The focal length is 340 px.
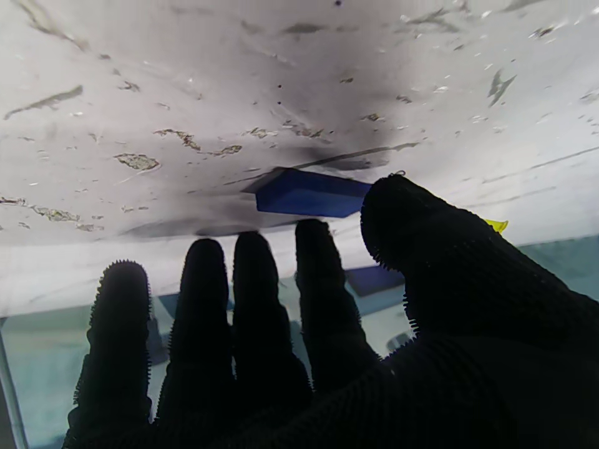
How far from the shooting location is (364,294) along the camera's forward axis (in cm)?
54.8

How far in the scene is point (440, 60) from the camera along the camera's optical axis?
0.065 metres

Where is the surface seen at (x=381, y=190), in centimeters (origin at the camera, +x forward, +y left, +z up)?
(8.8, -2.1, 0.9)

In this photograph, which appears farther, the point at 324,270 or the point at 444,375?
the point at 324,270

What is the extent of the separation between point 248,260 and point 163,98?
0.246 feet

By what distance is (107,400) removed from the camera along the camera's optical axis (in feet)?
0.321

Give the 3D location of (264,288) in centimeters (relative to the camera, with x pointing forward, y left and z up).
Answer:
(12.4, 1.3, -2.3)

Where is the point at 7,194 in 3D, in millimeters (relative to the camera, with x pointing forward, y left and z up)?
(80, 71, 7)

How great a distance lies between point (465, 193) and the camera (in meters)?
0.155

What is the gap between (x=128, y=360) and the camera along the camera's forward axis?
4.22 inches

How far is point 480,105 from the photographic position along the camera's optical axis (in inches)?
3.30

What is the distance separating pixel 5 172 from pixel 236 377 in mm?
84

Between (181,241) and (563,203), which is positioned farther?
(563,203)

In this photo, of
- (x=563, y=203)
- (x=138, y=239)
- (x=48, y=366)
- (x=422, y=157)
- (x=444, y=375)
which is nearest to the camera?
(x=444, y=375)

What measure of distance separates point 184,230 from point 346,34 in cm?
10.1

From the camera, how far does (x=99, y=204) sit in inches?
3.81

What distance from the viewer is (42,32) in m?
0.044

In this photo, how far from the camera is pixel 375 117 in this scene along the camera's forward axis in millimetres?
81

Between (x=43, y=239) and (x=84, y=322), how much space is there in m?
0.374

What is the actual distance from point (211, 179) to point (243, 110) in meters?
0.033

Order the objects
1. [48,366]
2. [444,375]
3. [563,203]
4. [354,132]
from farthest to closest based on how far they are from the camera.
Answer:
[48,366]
[563,203]
[354,132]
[444,375]

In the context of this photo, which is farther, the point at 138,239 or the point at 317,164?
the point at 138,239
